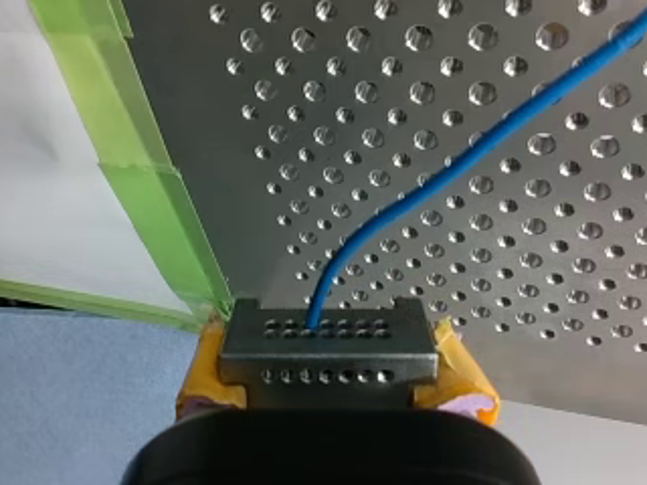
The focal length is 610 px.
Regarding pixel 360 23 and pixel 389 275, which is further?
pixel 389 275

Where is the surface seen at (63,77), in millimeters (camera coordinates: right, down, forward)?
(-112, -71, 265)

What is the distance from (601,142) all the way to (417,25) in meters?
0.074

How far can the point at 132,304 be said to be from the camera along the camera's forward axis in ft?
1.354

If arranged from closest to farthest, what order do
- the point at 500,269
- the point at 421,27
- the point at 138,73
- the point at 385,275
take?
the point at 421,27, the point at 138,73, the point at 500,269, the point at 385,275

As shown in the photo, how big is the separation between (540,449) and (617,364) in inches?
4.30

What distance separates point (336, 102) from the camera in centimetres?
23.0

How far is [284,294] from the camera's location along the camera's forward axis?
13.26 inches

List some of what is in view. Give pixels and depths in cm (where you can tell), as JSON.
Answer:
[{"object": "thin blue cable", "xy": [449, 174]}, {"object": "silver perforated metal table", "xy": [613, 263], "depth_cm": 24.6}]

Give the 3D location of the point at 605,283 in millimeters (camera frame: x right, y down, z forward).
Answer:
(119, 18, 258)

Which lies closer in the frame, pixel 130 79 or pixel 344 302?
pixel 130 79

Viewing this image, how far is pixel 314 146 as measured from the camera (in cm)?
25.0

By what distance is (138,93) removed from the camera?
25.9 centimetres

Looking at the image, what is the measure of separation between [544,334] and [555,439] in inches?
4.08

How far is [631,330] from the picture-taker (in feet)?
0.896

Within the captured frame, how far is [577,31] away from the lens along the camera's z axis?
184 millimetres

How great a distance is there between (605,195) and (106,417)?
0.449m

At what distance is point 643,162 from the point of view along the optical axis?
21.0 cm
